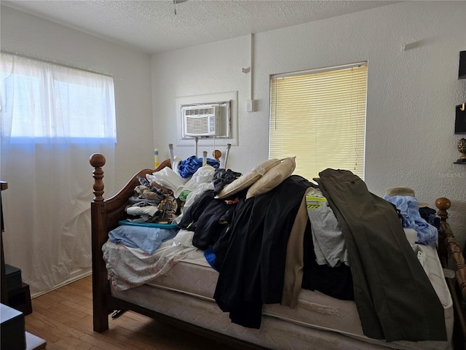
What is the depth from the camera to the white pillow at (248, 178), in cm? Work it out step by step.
Edges: (218, 198), (279, 159)
Real span across the view ≈ 43.3 cm
Span in the image = √((279 - 218)² + (198 - 159)²) = 72 px
Focal length ≈ 300 px
Distance = focal length · real span / span in the image = 300 · 43.3 / 72 = 180.4 cm
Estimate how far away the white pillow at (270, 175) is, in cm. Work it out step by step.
Edges: (246, 199), (295, 158)
Real span across the view ≈ 35.6 cm
Span in the image = √((295 - 246)² + (199 - 158)²) = 64 px
Distance = focal length · real span / span in the image = 300 · 35.6 / 64 = 166.9 cm
